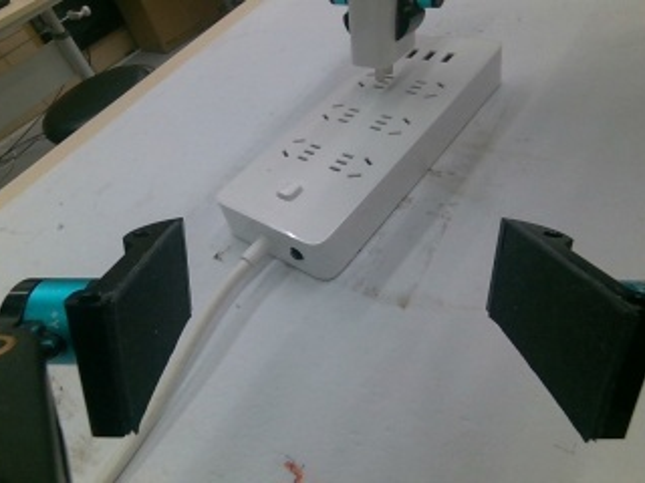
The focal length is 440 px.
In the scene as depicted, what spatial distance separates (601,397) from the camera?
0.246ft

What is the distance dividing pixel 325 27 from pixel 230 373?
0.397 metres

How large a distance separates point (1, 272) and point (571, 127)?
1.337 ft

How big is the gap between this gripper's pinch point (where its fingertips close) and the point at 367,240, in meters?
0.141

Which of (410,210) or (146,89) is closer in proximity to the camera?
(410,210)

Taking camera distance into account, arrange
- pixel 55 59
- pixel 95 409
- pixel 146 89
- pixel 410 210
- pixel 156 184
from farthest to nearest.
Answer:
pixel 55 59 > pixel 146 89 > pixel 156 184 > pixel 410 210 > pixel 95 409

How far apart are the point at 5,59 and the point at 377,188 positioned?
2217 mm

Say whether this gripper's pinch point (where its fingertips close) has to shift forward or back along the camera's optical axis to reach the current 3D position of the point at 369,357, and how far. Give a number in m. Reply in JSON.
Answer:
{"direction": "forward", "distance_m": 0.091}

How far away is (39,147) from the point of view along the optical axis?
1957 mm

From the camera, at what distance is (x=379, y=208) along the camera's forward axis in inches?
9.88

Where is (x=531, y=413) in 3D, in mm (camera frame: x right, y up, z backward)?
(82, -68, -175)

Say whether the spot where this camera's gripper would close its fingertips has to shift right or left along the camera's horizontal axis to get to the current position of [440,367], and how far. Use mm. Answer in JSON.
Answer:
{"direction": "right", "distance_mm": 48}

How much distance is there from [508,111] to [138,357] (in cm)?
29.9

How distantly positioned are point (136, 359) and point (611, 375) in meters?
0.081

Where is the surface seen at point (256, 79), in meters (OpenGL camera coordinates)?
(-0.065, 0.160, -0.427)

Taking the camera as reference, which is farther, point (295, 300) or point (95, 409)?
point (295, 300)

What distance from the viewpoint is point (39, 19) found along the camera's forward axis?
174.2 cm

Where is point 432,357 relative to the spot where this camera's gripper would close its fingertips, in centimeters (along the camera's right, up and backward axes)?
(4.5, -4.5, -8.5)

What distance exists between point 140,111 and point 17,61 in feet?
5.436

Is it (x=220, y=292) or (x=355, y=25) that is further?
(x=355, y=25)

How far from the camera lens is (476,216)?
0.816ft

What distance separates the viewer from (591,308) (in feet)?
0.253

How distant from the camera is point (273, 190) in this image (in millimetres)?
256

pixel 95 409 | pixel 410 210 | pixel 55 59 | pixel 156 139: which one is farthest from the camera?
pixel 55 59

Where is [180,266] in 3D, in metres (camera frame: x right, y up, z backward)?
(-0.034, -0.006, -0.104)

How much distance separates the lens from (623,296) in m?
0.073

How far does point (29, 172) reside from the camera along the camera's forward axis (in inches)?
16.76
